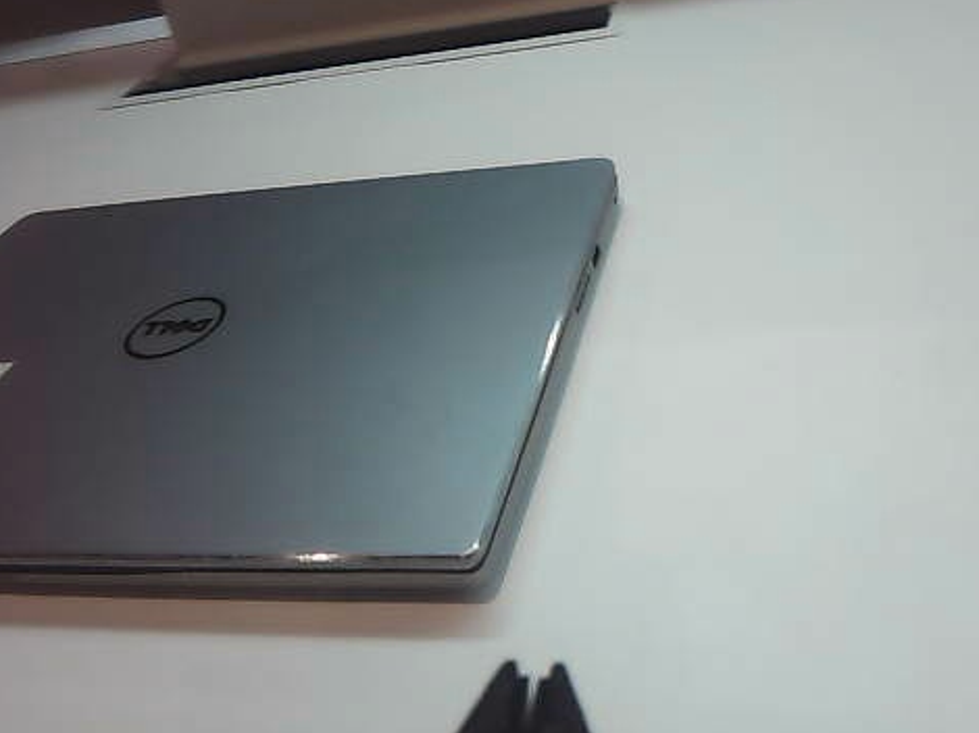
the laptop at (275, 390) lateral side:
left
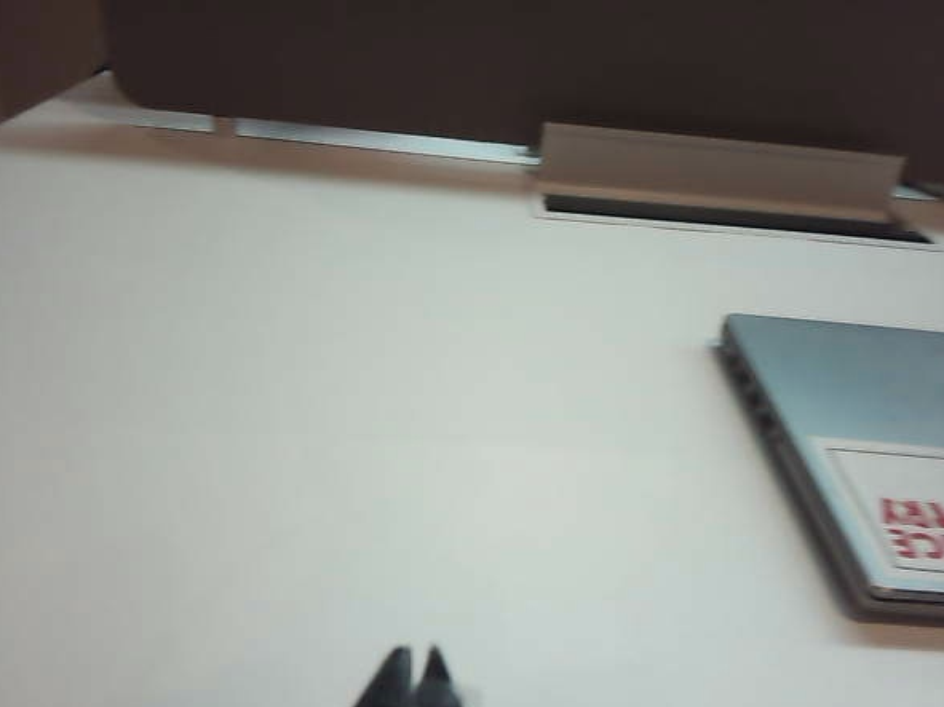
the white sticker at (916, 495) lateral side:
right
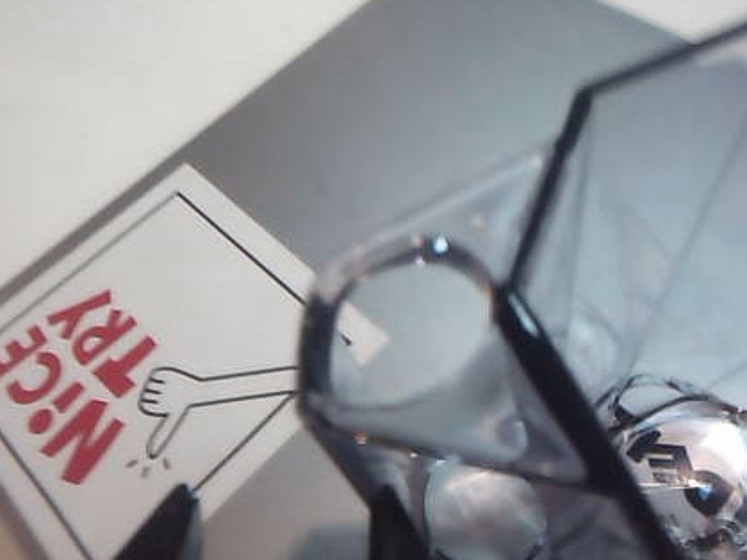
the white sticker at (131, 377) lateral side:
left
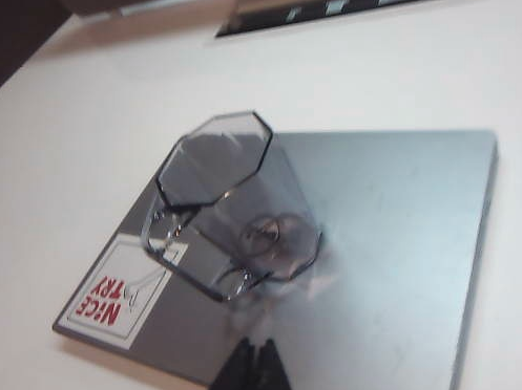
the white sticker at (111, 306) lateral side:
left
